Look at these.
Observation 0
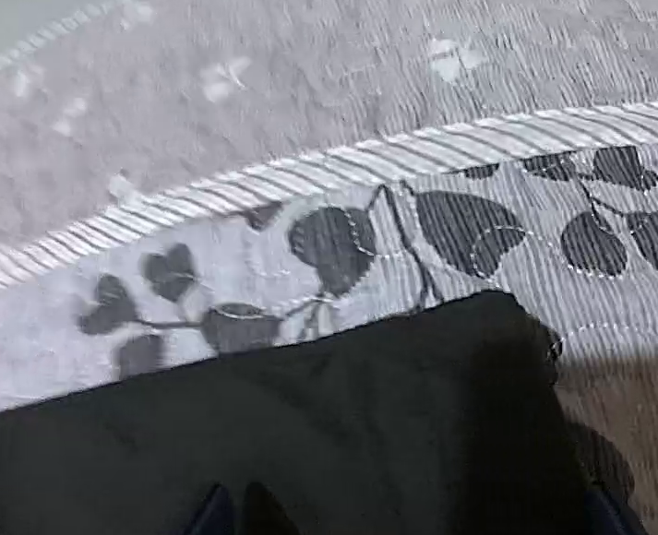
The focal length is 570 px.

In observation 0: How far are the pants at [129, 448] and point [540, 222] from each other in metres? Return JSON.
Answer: {"result_m": 0.128}
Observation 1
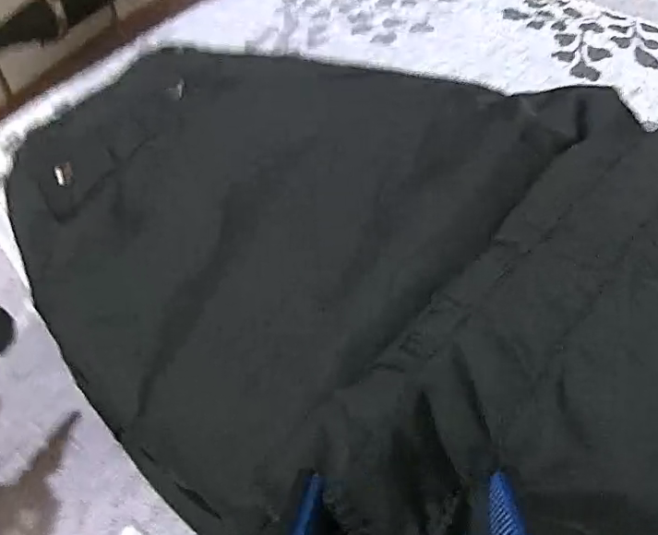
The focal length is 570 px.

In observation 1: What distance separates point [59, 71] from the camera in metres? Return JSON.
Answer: {"result_m": 1.863}
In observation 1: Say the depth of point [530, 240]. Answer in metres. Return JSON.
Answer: {"result_m": 0.175}
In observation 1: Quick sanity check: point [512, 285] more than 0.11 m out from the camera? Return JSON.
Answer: {"result": true}
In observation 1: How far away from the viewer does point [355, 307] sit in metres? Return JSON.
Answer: {"result_m": 0.184}
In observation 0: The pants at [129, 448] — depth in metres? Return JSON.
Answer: {"result_m": 0.142}
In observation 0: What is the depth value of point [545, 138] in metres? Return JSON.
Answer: {"result_m": 0.160}
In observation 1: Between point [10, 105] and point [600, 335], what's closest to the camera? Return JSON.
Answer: {"result": "point [600, 335]"}
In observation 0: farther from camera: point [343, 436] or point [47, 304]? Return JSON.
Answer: {"result": "point [47, 304]"}
